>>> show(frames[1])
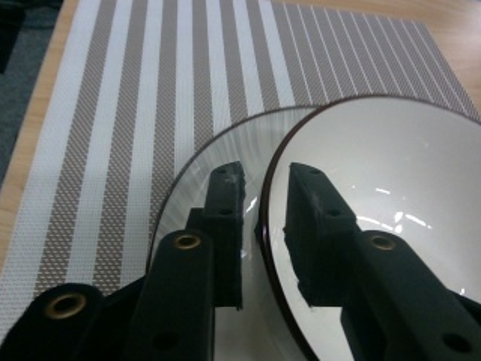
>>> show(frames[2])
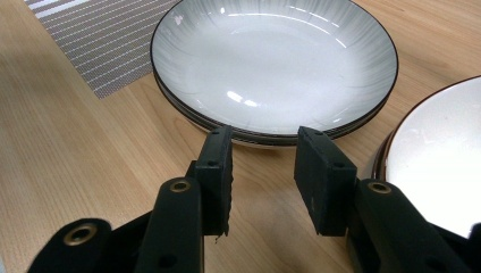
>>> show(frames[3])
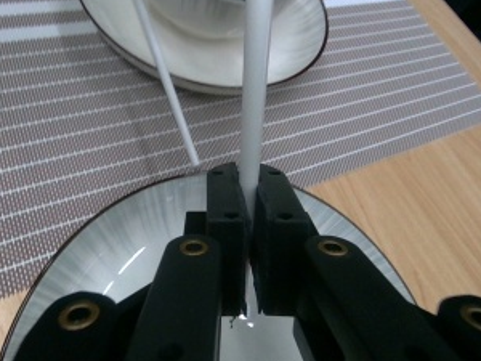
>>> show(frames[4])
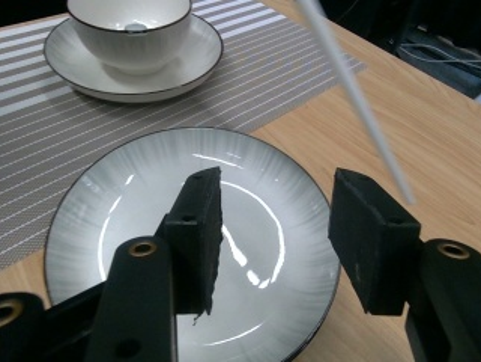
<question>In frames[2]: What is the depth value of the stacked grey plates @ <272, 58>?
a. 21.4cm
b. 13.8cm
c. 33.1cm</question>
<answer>a</answer>
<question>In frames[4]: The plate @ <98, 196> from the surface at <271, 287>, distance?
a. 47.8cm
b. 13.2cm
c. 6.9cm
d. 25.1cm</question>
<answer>b</answer>
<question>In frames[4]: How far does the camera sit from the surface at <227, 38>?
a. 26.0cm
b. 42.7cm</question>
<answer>b</answer>
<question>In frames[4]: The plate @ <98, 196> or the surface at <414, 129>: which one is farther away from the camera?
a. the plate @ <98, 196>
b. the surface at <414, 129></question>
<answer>b</answer>
